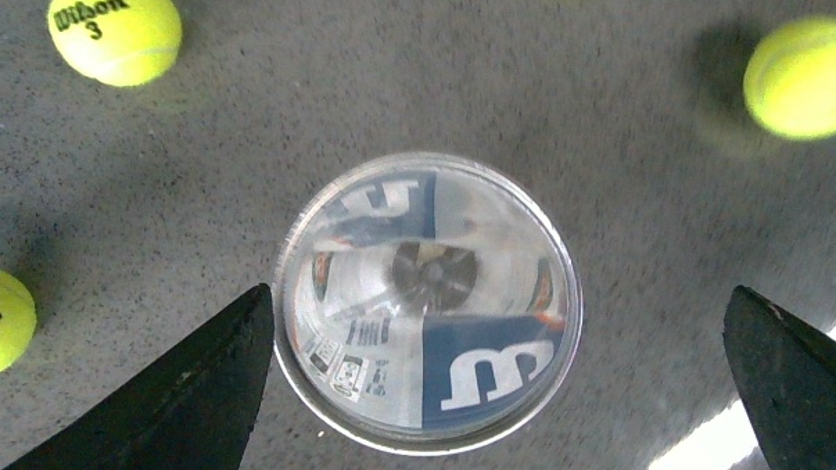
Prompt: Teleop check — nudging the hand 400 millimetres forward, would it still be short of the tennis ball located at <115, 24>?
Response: No

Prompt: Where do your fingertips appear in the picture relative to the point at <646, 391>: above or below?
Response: Above

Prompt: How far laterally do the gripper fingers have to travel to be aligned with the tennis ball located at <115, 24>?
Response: Left 190 millimetres

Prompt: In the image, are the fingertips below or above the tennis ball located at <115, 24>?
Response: Below

